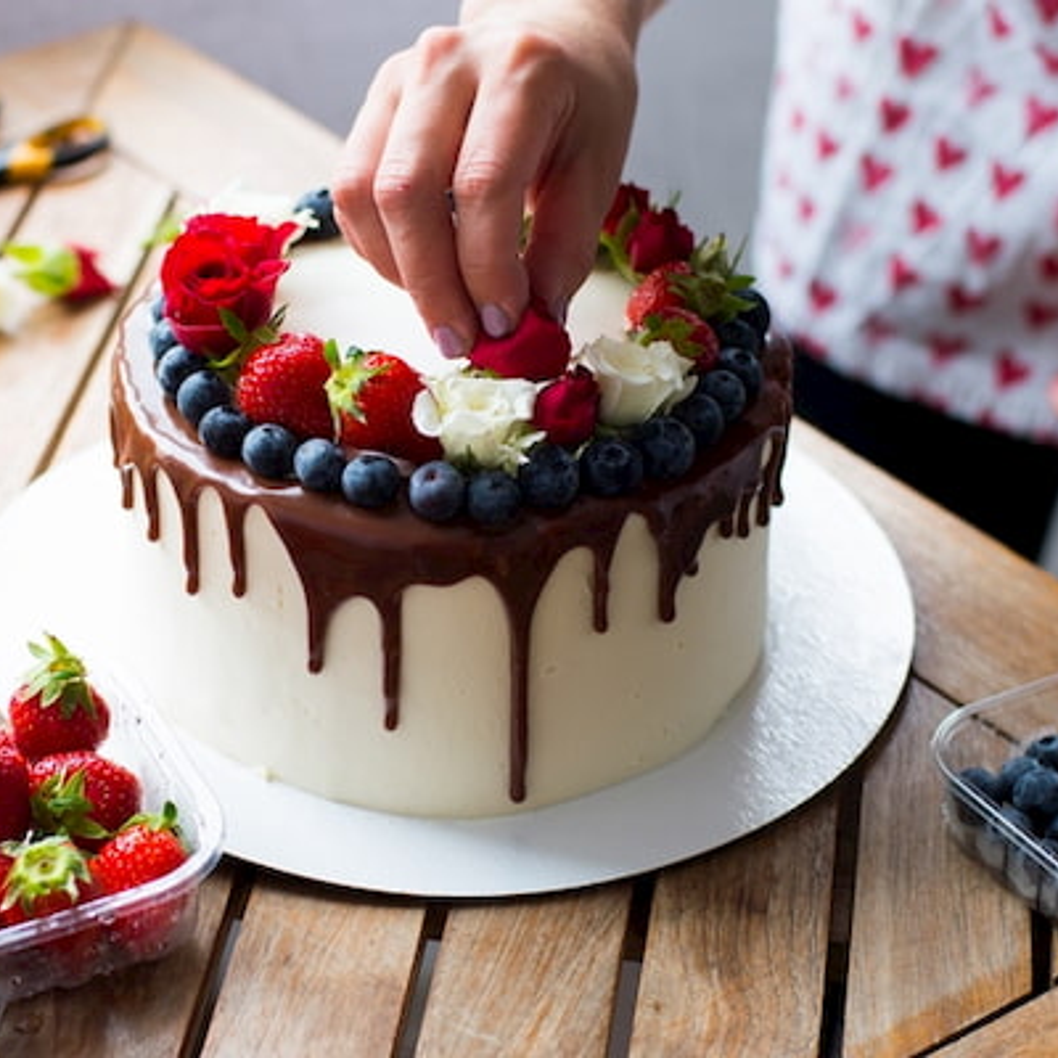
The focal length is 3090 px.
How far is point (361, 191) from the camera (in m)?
0.891
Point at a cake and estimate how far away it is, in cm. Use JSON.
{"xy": [448, 559], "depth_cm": 86.4}
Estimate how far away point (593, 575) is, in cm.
88.2
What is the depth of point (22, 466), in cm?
107.6
